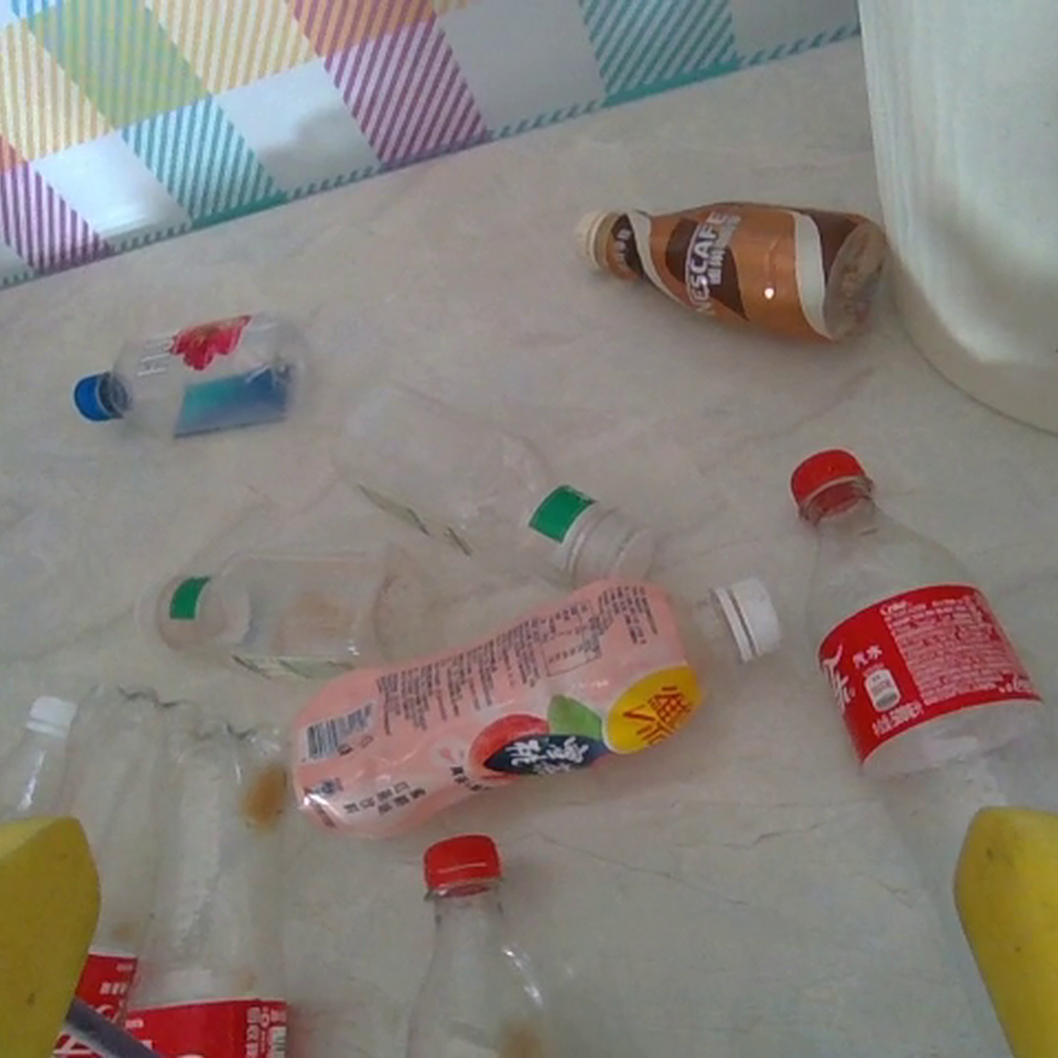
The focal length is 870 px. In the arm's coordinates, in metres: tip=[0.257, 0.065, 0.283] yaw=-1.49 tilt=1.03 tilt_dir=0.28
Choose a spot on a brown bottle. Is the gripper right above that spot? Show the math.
Brown bottle: pixel (741, 261)
Spot straight below the gripper: (767, 984)
Offset right in the picture ≈ 0.040 m, ignoring height (the point only appears left of the landing spot because of the viewpoint)
Offset up in the picture ≈ 0.294 m
Picture right, in the arm's axes = (cos(yaw), sin(yaw)) = (cos(-1.49), sin(-1.49)) = (0.081, -0.997)
Picture up, in the arm's axes = (-sin(yaw), cos(yaw)) = (0.997, 0.081)
Move = offset right × picture right + offset up × picture up = 0.040 × (0.081, -0.997) + 0.294 × (0.997, 0.081) = (0.296, -0.016) m
Goal = tip + move = (0.257, 0.065) + (0.296, -0.016) = (0.553, 0.049) m
Length of the move = √(0.296² + (-0.016)²) = 0.296 m
Lined up (within 0.02 m)? 0.296 ≥ 0.02, so no
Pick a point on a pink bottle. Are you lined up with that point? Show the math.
Pink bottle: pixel (499, 706)
Spot straight below the gripper: (767, 984)
Offset right in the picture ≈ -0.081 m
Offset up in the picture ≈ 0.096 m
Picture right, in the arm's axes = (cos(yaw), sin(yaw)) = (cos(-1.49), sin(-1.49)) = (0.081, -0.997)
Picture up, in the arm's axes = (-sin(yaw), cos(yaw)) = (0.997, 0.081)
Move = offset right × picture right + offset up × picture up = -0.081 × (0.081, -0.997) + 0.096 × (0.997, 0.081) = (0.089, 0.089) m
Goal = tip + move = (0.257, 0.065) + (0.089, 0.089) = (0.346, 0.154) m
Length of the move = √(0.089² + 0.089²) = 0.126 m
Lined up (within 0.02 m)? 0.126 ≥ 0.02, so no
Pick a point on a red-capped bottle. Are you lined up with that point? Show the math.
Red-capped bottle: pixel (920, 660)
Spot straight below the gripper: (767, 984)
Offset right in the picture ≈ 0.070 m
Offset up in the picture ≈ 0.092 m
Picture right, in the arm's axes = (cos(yaw), sin(yaw)) = (cos(-1.49), sin(-1.49)) = (0.081, -0.997)
Picture up, in the arm's axes = (-sin(yaw), cos(yaw)) = (0.997, 0.081)
Move = offset right × picture right + offset up × picture up = 0.070 × (0.081, -0.997) + 0.092 × (0.997, 0.081) = (0.097, -0.062) m
Goal = tip + move = (0.257, 0.065) + (0.097, -0.062) = (0.354, 0.003) m
Length of the move = √(0.097² + (-0.062)²) = 0.115 m
Lined up (within 0.02 m)? 0.115 ≥ 0.02, so no
